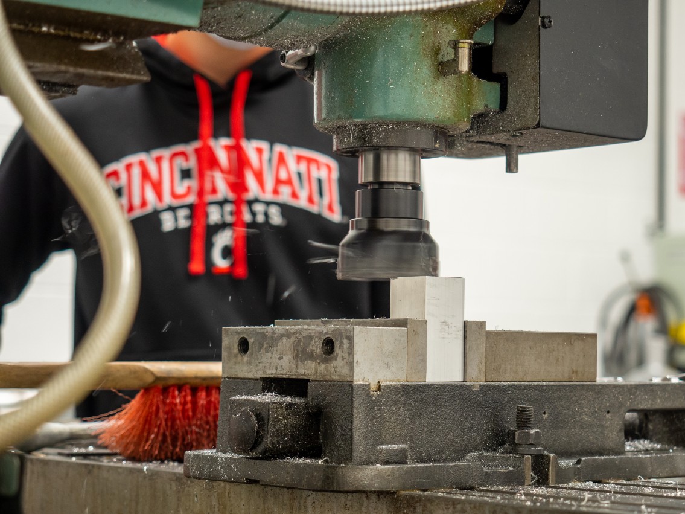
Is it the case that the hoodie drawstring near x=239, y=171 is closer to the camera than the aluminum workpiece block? No.
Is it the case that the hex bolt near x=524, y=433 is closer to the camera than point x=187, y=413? Yes.
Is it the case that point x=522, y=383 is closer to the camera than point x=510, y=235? Yes.
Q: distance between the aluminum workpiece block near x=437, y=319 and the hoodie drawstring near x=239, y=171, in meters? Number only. 0.88
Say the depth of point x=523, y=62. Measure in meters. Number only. 1.30
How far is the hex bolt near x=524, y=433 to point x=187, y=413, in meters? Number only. 0.40
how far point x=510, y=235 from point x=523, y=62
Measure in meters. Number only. 2.70
